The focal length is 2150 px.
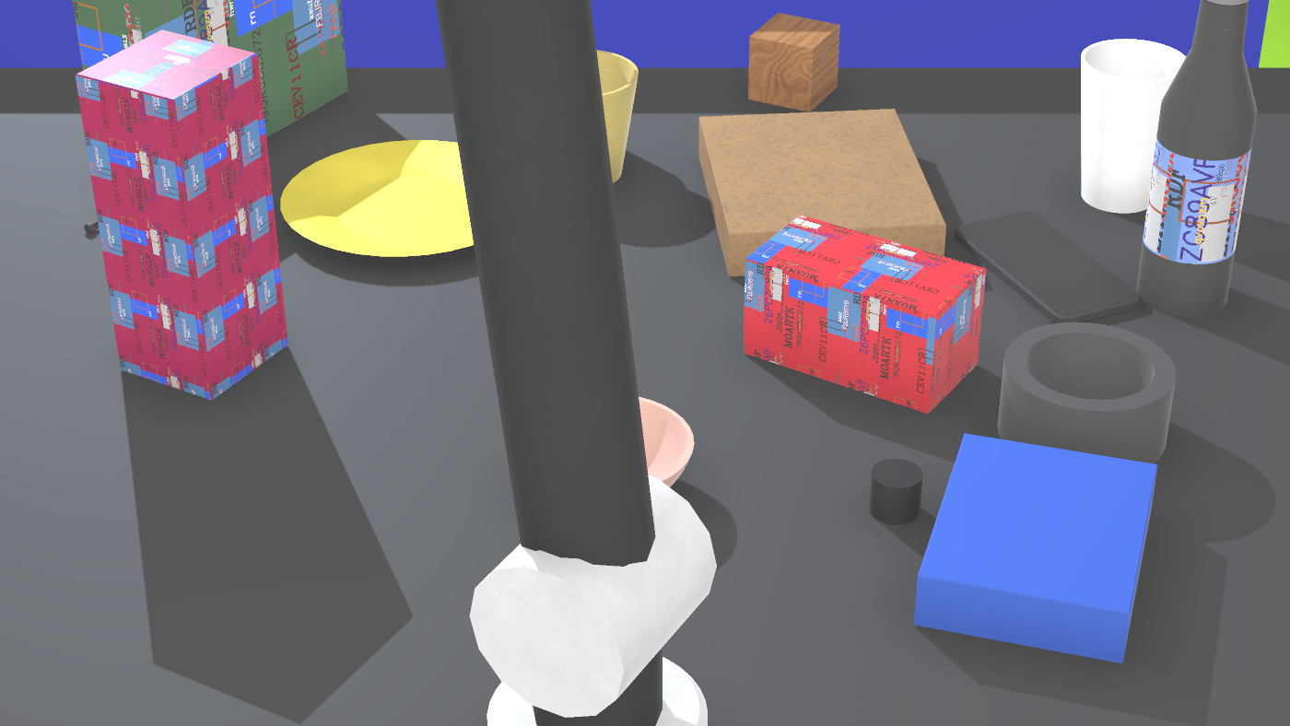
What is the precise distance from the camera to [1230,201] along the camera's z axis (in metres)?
1.384

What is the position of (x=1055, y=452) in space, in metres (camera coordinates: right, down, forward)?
(0.234, 0.051, 1.229)

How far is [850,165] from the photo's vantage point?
5.058 ft

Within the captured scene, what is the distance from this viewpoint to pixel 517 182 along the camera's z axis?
2.864 feet

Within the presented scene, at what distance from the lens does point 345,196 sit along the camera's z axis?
1567 mm

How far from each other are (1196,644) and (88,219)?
33.12 inches

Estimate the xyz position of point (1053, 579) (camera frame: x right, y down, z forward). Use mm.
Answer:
(214, 114, 1128)

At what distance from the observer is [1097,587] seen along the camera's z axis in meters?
1.122

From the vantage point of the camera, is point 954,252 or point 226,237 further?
point 954,252

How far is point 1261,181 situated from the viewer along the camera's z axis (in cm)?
159.3

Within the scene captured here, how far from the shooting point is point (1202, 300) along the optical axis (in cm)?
141.9

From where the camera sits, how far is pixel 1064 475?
1209 millimetres

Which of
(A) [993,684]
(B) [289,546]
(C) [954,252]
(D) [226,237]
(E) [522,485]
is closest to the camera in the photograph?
(E) [522,485]

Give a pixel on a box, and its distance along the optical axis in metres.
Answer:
[1037, 547], 1.152 metres

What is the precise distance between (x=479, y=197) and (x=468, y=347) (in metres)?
0.514

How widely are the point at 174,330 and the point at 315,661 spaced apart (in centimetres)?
29.1

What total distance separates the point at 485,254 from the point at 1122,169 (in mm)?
752

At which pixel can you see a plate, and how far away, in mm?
(383,200), 1562 mm
